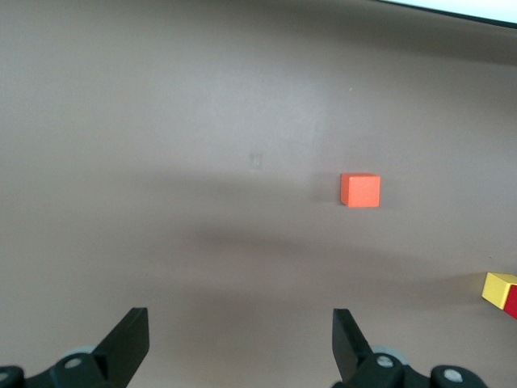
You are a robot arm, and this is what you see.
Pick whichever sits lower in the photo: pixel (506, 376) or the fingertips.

Pixel (506, 376) is lower in the photo.

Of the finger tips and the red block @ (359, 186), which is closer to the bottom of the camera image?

The finger tips are nearer the bottom of the camera image than the red block @ (359, 186).

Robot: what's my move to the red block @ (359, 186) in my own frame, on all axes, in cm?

About 16.7 cm right, 5.1 cm up and 33.9 cm forward.

